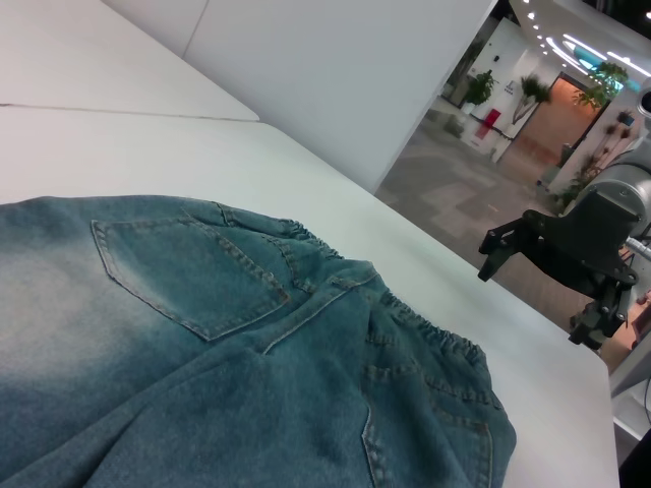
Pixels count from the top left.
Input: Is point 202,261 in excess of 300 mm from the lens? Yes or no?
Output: yes
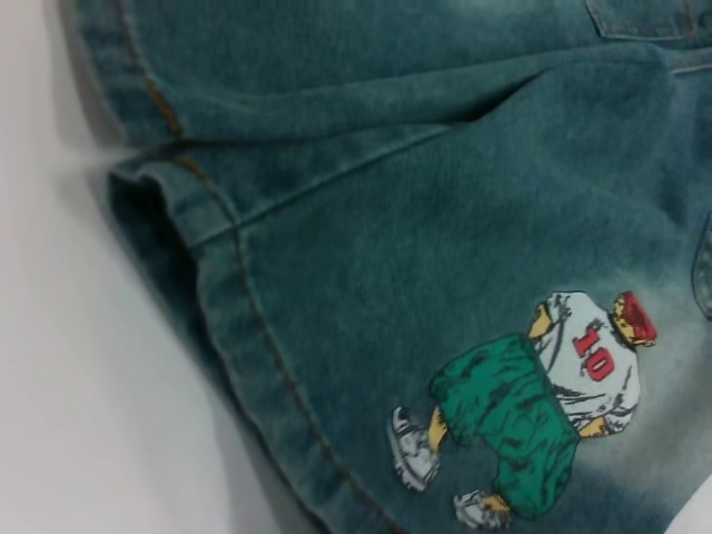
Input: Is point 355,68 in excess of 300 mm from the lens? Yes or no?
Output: no
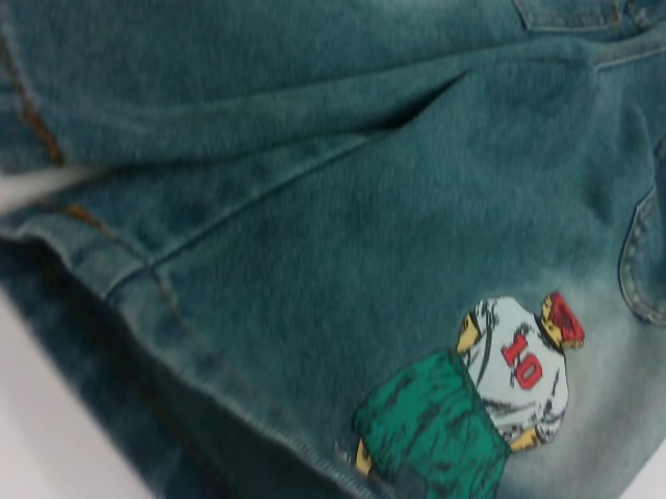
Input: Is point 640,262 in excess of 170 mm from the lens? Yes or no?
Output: yes
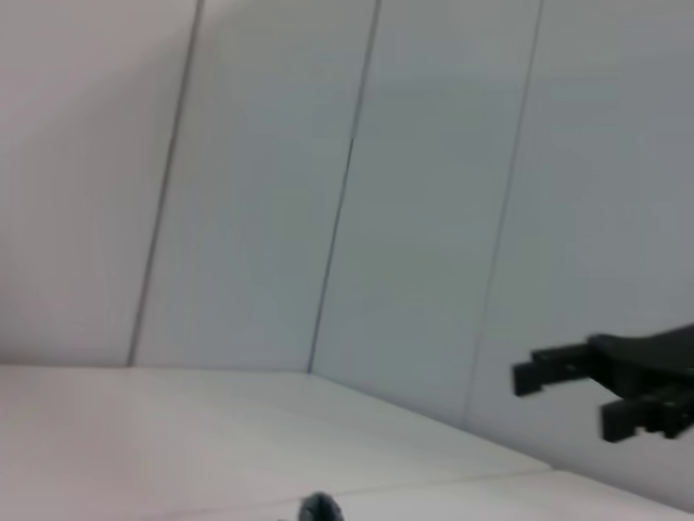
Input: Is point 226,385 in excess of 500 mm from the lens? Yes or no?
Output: yes
